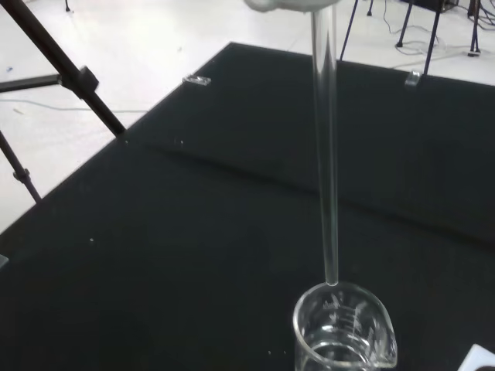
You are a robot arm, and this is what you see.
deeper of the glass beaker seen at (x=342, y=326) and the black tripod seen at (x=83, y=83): the black tripod
